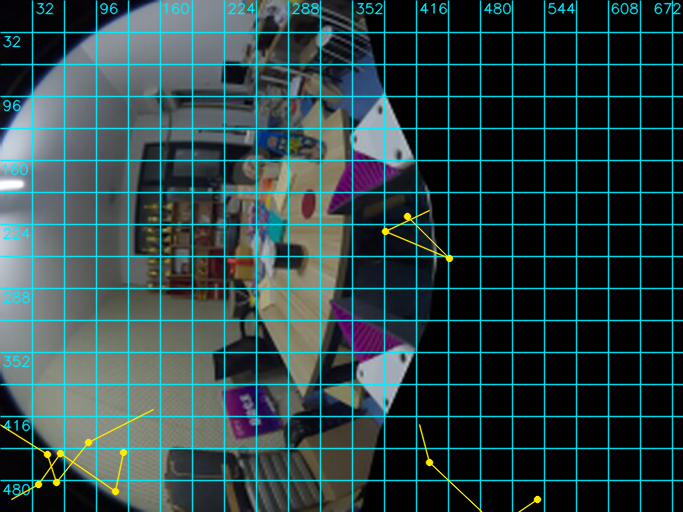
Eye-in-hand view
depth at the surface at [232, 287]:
10 feet
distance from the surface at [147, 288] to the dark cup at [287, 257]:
12 feet
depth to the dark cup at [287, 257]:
2 feet
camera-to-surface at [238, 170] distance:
10 feet
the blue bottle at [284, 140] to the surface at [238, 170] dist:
9 feet
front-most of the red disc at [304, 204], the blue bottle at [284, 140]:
the blue bottle
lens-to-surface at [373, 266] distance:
4 feet
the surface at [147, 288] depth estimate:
11 feet
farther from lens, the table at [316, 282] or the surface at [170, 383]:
the surface at [170, 383]
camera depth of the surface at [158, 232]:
11 feet
